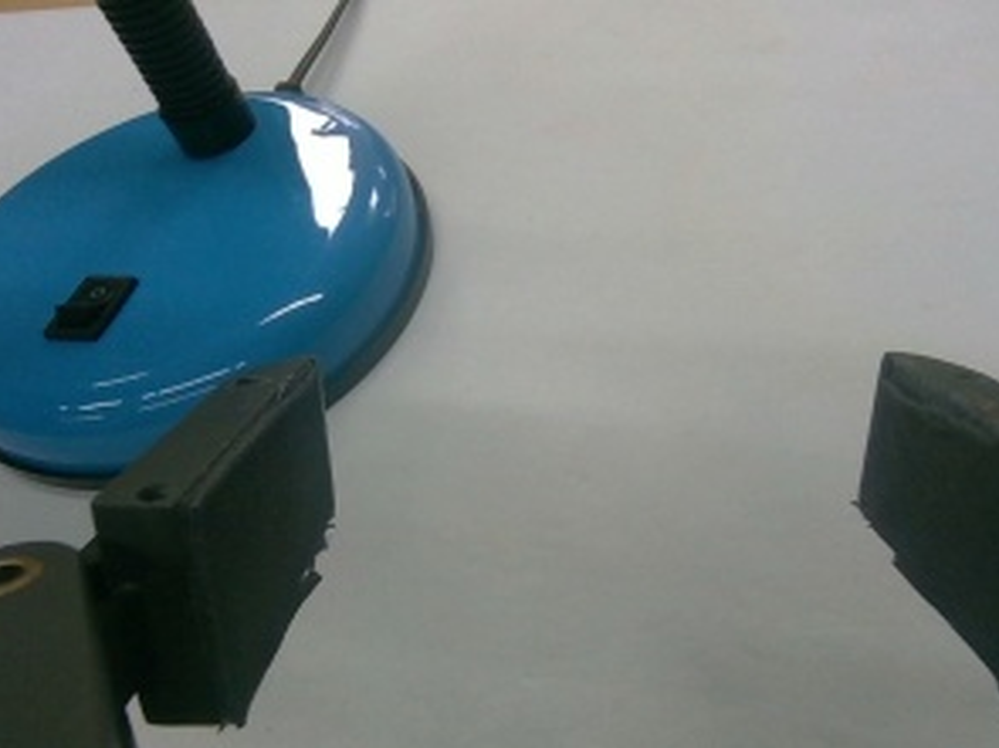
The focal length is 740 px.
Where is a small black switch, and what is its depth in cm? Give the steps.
Position in the image: (82, 313)
Endpoints: (65, 340), (112, 278)
Apparent size = √((112 - 65)² + (340 - 278)²) = 78 px
Real size ≈ 2.0 cm
Depth = focal length × real size / apparent size = 740 × 2.0 / 78 = 19.0 cm
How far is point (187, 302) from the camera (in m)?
0.180
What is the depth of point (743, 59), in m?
0.257
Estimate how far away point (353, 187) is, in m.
0.200
